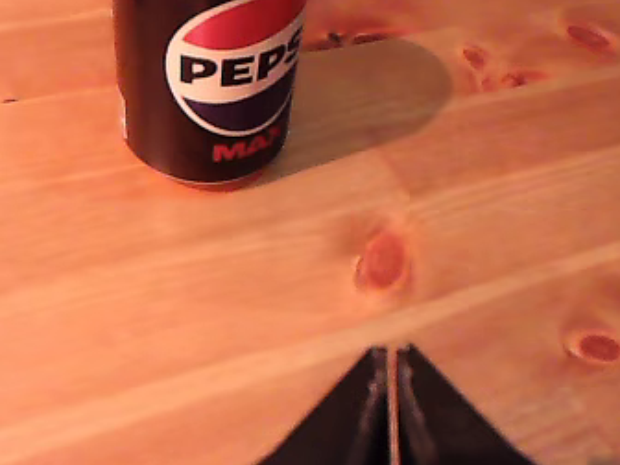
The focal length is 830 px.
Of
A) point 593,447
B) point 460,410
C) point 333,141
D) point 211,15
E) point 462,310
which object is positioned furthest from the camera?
point 333,141

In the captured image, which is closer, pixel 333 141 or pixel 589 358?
pixel 589 358

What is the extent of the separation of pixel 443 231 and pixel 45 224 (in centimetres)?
14.2

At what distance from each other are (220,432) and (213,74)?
0.353 feet

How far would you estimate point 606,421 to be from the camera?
0.918ft

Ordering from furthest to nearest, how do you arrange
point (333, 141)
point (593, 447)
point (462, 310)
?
point (333, 141)
point (462, 310)
point (593, 447)

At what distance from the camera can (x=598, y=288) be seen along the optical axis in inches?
12.29

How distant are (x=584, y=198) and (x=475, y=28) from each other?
0.338 feet

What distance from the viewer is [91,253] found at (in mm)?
281

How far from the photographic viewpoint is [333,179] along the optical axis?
0.319m

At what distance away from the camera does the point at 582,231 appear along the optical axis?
328mm

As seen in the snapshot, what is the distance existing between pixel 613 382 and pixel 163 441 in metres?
0.154

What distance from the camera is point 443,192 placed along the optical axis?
326 millimetres

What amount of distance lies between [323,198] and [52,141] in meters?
0.099

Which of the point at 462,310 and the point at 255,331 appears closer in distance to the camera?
the point at 255,331

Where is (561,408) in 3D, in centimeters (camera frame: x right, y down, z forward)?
(8.5, 5.9, 27.9)

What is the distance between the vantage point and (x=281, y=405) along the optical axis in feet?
0.860

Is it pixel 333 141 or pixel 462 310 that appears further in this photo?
pixel 333 141

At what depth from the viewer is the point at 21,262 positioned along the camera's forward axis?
27.4 centimetres

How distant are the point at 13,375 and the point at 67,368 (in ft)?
0.048

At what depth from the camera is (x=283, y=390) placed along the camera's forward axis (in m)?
0.265

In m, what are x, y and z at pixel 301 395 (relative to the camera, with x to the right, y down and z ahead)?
(-0.002, 0.051, 0.265)

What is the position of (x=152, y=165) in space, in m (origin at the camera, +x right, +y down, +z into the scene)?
(-0.055, -0.024, 0.297)
